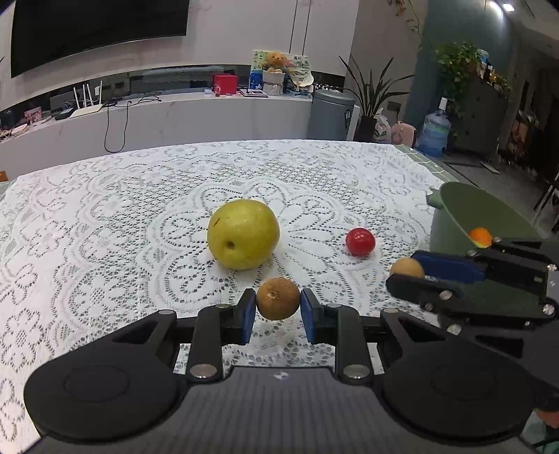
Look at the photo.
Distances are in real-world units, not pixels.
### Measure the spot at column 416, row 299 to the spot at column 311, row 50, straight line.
188.6 cm.

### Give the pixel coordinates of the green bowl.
column 454, row 224

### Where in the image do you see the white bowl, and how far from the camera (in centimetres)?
No white bowl in view, so I can't say.

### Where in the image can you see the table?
column 105, row 217

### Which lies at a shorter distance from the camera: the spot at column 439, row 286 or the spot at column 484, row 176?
The spot at column 439, row 286.

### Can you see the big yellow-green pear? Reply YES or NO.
YES.

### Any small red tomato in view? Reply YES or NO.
YES.

